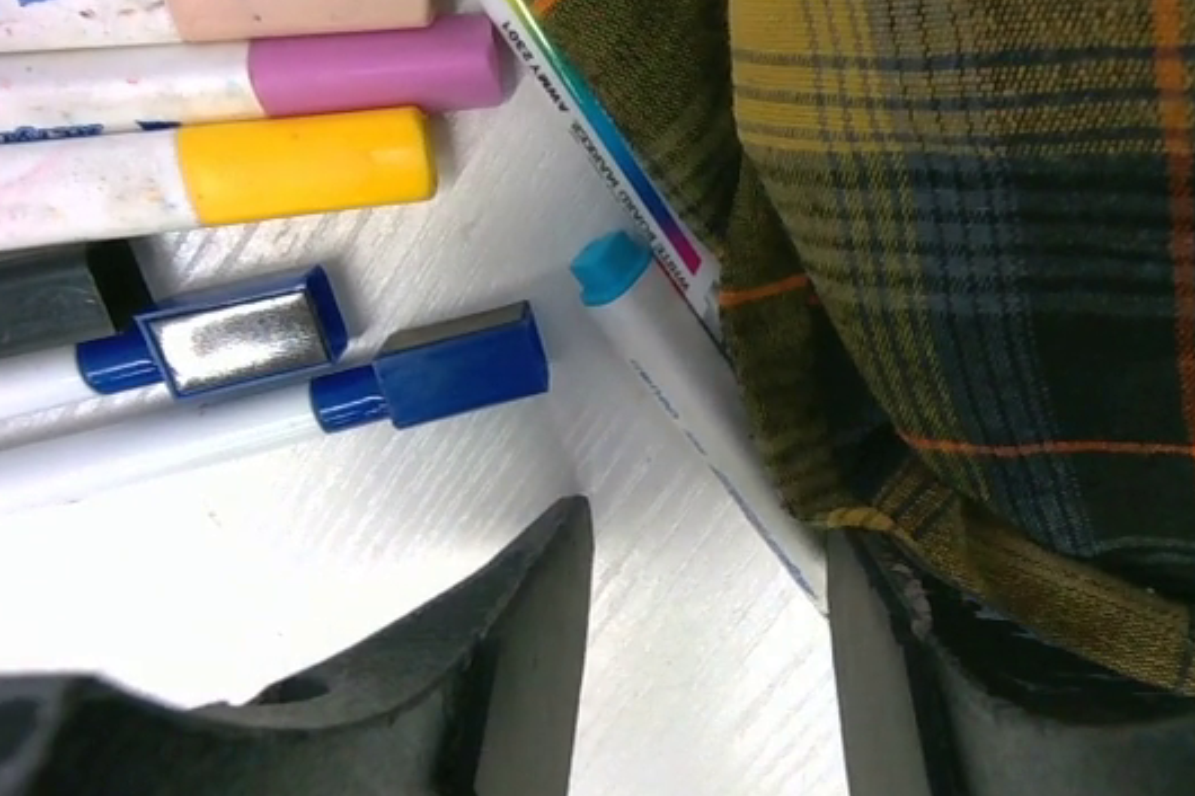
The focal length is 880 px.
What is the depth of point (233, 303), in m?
0.119
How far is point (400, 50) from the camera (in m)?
0.112
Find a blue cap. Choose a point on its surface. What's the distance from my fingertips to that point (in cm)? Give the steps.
Where the fingertips would meet: pixel (705, 515), depth ≈ 14.9 cm
Blue cap: pixel (612, 262), depth ≈ 12.9 cm
Forward = object depth − fingertip depth = 12.9 − 14.9 = -2.0 cm
Right of the fingertips ≈ -1.3 cm
Down from the fingertips ≈ -4.0 cm
Distance = √(forward² + right² + down²) = √((-2.0)² + (-1.3)² + (-4.0)²) = 4.7 cm
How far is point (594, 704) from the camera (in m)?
0.164
